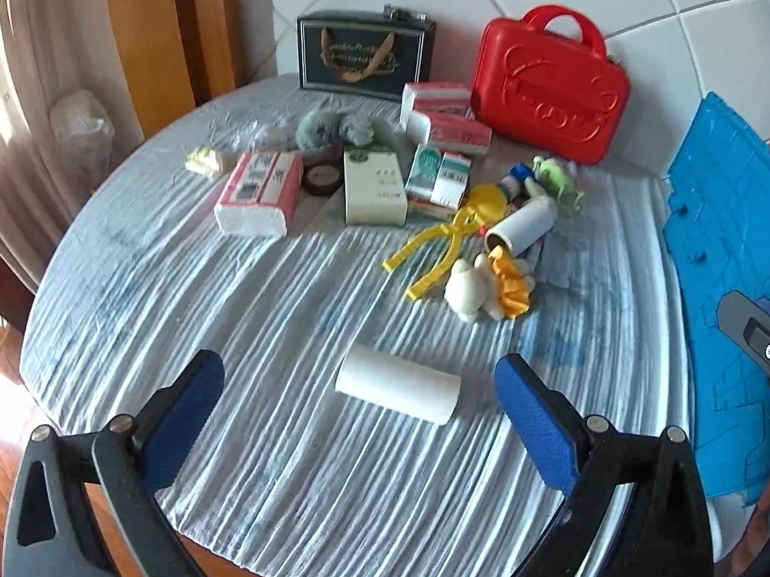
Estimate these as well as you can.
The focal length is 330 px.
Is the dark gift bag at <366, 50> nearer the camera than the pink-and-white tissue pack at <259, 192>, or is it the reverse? The pink-and-white tissue pack
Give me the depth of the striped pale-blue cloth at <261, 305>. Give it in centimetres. 33.8 cm
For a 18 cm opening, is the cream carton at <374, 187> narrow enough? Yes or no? Yes
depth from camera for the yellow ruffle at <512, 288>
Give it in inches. 12.5 in
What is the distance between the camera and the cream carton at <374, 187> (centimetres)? 40.8 cm
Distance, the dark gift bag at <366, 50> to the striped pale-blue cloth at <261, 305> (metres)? 0.549 m
